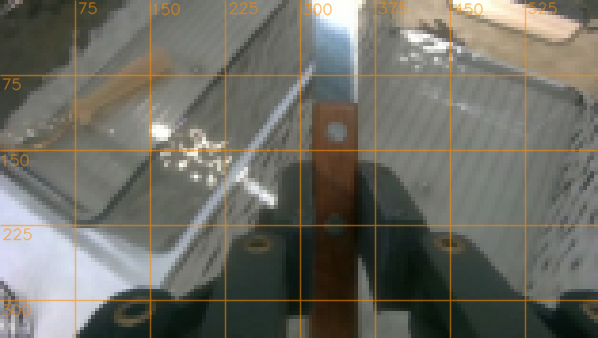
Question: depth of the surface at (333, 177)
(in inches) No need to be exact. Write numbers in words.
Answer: three inches

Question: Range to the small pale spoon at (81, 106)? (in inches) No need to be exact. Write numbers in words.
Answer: ten inches

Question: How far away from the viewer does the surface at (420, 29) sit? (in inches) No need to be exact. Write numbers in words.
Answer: eleven inches

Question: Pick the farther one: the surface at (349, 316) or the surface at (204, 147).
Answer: the surface at (204, 147)

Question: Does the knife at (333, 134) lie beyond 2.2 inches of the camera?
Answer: yes

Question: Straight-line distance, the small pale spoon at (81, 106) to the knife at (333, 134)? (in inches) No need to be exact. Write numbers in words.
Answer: nine inches

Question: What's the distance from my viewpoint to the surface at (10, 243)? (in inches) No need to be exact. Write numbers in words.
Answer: nine inches

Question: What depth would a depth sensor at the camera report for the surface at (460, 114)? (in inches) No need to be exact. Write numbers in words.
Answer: ten inches

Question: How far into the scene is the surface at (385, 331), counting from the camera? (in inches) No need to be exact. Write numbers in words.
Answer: eight inches

